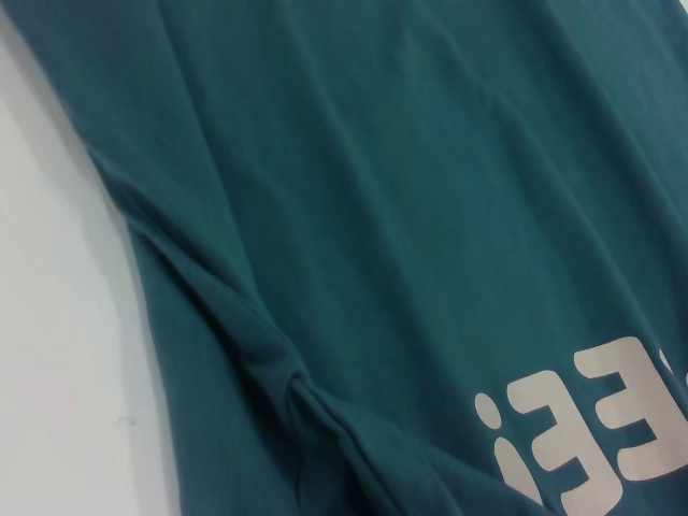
Say the depth of the shirt near (407,216).
0.264 m.
Say the depth of the point at (358,261).
0.242 m.
Say the depth of the point at (489,51).
0.345 m.
Say the depth of the point at (591,253).
0.291 m.
Say the depth of the point at (604,311).
0.279 m.
Say the depth of the point at (217,178).
0.224 m.
